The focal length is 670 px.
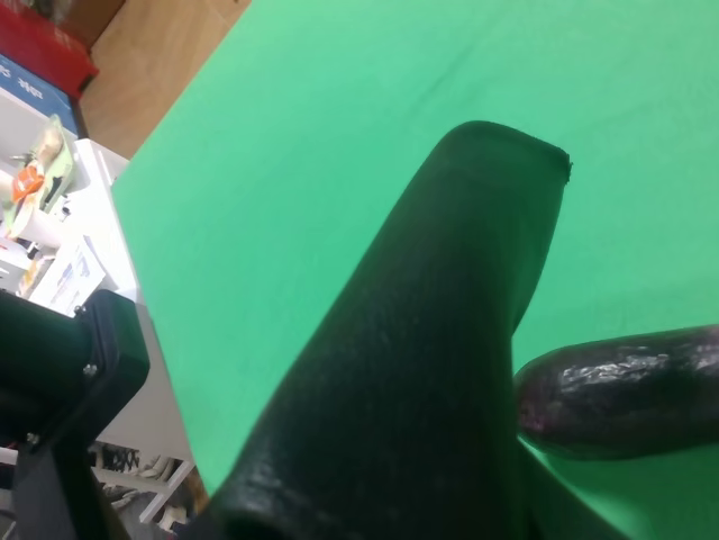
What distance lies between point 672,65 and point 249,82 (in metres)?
0.35

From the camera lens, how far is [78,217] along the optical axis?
1378 millimetres

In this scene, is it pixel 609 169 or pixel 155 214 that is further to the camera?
pixel 155 214

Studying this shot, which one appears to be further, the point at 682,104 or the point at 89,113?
the point at 89,113

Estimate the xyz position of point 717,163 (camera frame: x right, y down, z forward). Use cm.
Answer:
(15.5, -4.7, 29.3)

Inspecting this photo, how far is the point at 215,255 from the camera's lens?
509 mm

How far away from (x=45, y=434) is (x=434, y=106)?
0.35 metres

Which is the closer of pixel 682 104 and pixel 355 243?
pixel 682 104

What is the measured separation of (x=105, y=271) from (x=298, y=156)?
805mm

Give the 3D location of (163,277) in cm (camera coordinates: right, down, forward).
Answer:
(-15.5, 0.2, 54.4)

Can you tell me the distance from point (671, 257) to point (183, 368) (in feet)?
1.08

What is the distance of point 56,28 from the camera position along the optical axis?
3102 mm

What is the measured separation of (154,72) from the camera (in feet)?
8.90

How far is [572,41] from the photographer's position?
0.37 metres

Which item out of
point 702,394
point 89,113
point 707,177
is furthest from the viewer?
point 89,113

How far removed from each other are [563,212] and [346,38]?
10.07 inches

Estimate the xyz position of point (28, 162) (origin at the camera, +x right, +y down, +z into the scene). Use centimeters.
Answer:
(-81.6, -27.8, 170.1)

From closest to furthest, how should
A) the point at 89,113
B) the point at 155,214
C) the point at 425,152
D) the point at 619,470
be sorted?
the point at 619,470
the point at 425,152
the point at 155,214
the point at 89,113

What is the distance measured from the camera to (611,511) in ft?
0.86

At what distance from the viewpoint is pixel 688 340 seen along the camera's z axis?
237 millimetres

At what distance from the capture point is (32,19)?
2.98 metres

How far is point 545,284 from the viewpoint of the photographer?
1.053 feet

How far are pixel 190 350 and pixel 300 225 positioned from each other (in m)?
0.12
